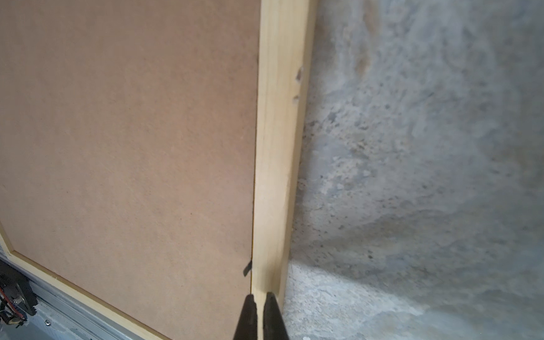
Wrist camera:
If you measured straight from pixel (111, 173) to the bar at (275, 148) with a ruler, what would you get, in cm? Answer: 11.4 cm
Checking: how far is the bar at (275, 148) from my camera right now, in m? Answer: 0.083 m
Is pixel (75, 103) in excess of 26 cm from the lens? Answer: no
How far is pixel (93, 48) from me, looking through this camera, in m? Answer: 0.106 m
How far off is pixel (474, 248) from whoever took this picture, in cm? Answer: 8.0 cm
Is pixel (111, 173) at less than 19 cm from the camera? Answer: yes
